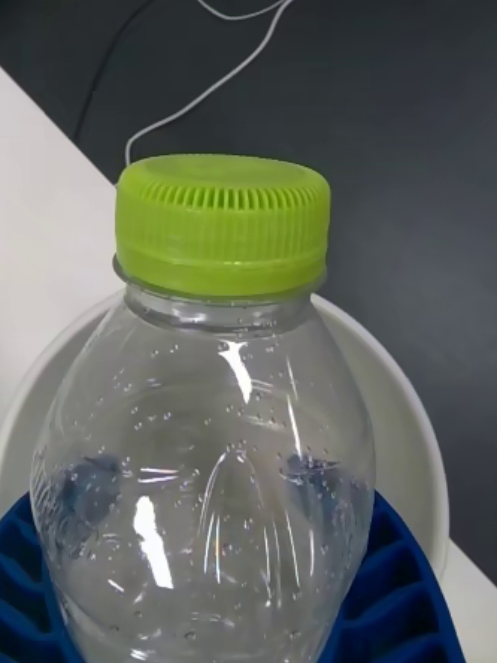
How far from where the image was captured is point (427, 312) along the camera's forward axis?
4.057 feet

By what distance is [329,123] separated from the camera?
1364 mm

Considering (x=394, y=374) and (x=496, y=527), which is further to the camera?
(x=496, y=527)

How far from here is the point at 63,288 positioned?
1.791 ft

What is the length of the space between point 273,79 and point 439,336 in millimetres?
731

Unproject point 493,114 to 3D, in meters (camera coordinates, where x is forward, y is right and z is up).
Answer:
(1.320, 0.550, 0.490)

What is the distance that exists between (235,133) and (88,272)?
3.112 ft

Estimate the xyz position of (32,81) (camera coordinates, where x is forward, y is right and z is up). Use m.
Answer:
(1.500, -0.585, 0.677)

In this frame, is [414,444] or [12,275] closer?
[414,444]

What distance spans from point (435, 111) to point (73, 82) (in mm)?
914

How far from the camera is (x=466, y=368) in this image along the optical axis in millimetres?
1202

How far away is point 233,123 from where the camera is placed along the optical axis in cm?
139.7

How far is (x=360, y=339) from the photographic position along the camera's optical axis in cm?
27.7

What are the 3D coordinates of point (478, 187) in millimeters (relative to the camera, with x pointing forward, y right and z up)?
(1285, 497, 314)

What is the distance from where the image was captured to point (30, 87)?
1.497 m

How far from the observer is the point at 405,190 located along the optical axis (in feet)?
4.275

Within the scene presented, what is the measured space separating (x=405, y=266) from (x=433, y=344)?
0.174m

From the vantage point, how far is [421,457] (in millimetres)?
267

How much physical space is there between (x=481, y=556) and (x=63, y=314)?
3.073ft

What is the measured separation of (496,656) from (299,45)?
1.362 metres

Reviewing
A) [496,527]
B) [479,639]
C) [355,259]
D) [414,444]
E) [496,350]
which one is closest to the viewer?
[414,444]

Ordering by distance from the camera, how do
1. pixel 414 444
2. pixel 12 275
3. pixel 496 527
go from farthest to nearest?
pixel 496 527
pixel 12 275
pixel 414 444

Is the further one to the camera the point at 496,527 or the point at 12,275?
the point at 496,527
